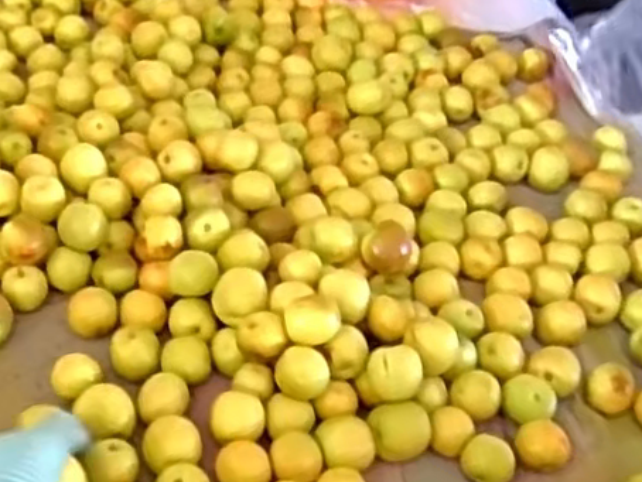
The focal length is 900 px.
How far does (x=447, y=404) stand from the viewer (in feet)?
2.139

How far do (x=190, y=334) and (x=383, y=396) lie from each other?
149 millimetres

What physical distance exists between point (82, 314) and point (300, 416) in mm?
179

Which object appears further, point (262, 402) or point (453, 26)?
point (453, 26)

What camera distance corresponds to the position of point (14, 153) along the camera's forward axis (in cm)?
74.0

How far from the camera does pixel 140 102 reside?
831 millimetres

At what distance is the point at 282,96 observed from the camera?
89.1 centimetres

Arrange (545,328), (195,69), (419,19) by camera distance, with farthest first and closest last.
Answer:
(419,19) → (195,69) → (545,328)

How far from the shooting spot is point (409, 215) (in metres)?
0.781

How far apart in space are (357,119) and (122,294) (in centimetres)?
31.1

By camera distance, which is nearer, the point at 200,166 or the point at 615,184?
the point at 200,166

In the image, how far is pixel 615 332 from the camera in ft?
2.460

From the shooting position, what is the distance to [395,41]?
0.993 metres

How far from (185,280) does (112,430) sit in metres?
0.133

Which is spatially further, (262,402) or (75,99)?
(75,99)

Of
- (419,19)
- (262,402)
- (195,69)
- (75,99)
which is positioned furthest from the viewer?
(419,19)

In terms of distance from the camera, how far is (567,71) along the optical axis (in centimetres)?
95.4

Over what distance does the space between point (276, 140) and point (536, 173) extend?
0.260 m

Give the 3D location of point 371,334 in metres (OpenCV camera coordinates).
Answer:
(0.036, 0.069, 0.669)

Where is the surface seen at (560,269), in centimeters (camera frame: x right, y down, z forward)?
(19.5, 2.4, 76.9)

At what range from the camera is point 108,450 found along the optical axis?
0.567 m

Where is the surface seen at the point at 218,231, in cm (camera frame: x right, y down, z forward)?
(-8.1, -0.8, 69.6)

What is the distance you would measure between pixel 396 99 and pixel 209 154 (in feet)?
0.751
